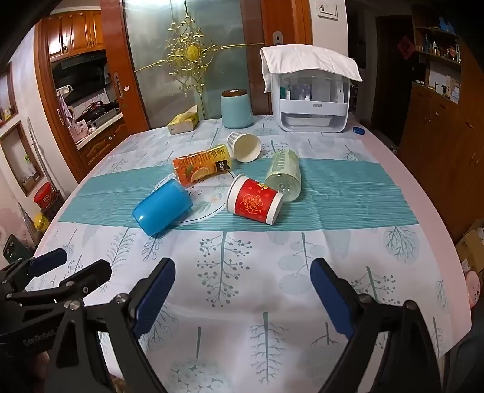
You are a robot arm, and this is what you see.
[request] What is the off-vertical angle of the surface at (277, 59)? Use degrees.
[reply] 37°.
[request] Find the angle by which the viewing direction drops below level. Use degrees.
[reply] 42°.
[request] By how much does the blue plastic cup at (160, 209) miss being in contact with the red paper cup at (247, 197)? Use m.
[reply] 0.066 meters.
